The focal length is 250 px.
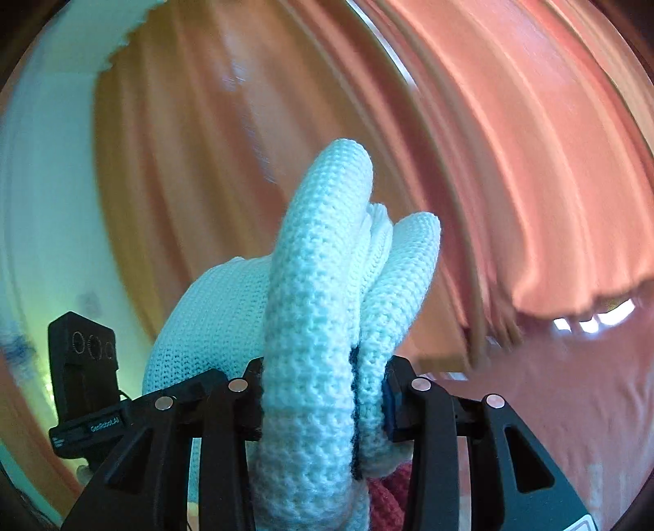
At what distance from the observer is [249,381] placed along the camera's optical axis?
83mm

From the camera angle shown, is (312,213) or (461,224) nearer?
(312,213)

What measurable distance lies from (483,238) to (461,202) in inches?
4.20

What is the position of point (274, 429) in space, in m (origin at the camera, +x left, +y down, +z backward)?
(0.017, 0.050, -0.070)

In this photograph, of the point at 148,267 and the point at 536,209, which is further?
the point at 148,267

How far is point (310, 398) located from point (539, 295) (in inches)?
25.47

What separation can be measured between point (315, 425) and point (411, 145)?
45.7cm

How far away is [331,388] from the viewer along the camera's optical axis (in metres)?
0.07

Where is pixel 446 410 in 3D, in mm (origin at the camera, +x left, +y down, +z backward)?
(-38, 43, -66)

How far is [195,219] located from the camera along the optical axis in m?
0.59

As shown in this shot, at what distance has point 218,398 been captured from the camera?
0.239 ft

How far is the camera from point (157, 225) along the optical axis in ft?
2.01

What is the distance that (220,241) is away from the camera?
595 mm

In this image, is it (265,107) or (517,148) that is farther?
(265,107)

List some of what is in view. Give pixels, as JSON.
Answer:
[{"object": "pink bedspread", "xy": [572, 387]}]

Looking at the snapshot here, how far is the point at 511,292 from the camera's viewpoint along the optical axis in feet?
1.56

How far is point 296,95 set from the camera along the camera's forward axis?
430 millimetres

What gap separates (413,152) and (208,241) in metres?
0.53
